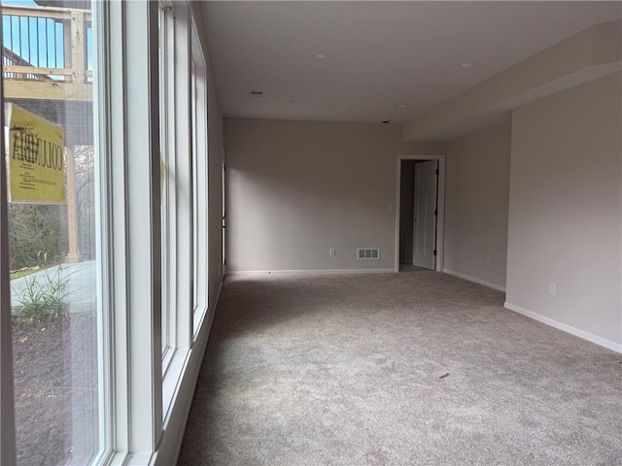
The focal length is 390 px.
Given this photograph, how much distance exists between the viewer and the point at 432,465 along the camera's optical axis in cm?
167

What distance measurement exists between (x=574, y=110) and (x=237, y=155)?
459 cm

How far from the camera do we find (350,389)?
2371mm

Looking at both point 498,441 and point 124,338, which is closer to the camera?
point 124,338

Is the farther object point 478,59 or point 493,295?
point 493,295

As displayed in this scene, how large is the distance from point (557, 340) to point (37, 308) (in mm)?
3764

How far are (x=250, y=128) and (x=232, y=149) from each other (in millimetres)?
449

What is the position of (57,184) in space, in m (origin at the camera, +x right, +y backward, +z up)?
(-0.56, -0.86, 0.11)

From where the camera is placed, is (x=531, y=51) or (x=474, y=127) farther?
(x=474, y=127)

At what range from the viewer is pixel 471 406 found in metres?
2.18

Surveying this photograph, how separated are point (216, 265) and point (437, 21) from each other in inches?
127

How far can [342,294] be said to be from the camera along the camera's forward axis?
197 inches

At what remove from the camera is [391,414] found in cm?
209

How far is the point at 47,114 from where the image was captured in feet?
2.71

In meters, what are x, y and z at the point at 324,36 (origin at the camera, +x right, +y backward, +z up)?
(0.11, -3.25, 1.65)

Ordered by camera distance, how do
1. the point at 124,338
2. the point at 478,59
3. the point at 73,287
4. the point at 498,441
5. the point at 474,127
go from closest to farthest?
the point at 73,287 < the point at 124,338 < the point at 498,441 < the point at 478,59 < the point at 474,127

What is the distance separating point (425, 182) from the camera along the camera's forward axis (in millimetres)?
7285

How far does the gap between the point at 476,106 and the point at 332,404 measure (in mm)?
3834

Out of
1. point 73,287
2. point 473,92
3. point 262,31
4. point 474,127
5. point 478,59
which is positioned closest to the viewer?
point 73,287

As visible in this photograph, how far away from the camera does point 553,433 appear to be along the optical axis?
6.32 feet

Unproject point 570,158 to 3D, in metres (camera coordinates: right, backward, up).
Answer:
(2.39, -3.57, 0.68)

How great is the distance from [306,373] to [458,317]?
6.77 ft

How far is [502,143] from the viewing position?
527cm
